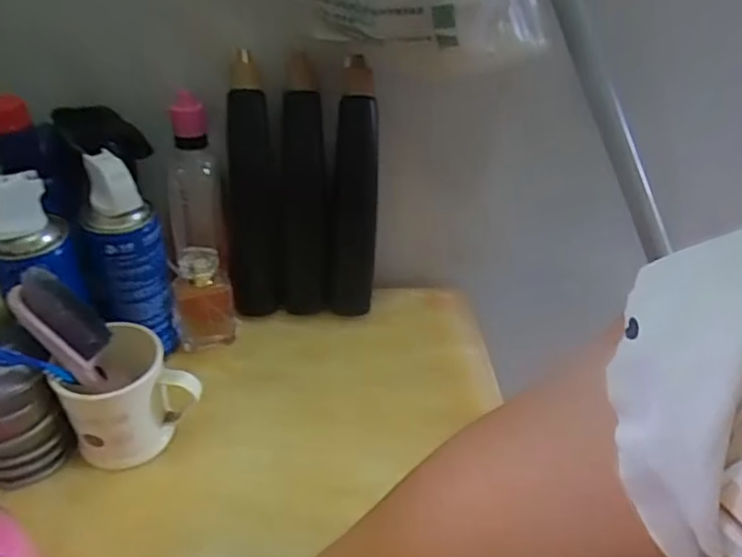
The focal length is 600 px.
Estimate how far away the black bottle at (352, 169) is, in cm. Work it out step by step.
Edge pixels: (360, 53), (350, 317)
True span ≈ 27.9 cm
Apparent span = sqrt((360 - 350)^2 + (317 - 53)^2) = 264 px
Depth = focal length * true span / apparent span = 600 * 27.9 / 264 = 63.4 cm
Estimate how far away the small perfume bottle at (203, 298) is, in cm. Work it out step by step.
Edge pixels: (194, 246), (208, 345)
True span ≈ 10.0 cm
Apparent span = sqrt((208 - 194)^2 + (345 - 246)^2) = 100 px
Depth = focal length * true span / apparent span = 600 * 10.0 / 100 = 60.0 cm
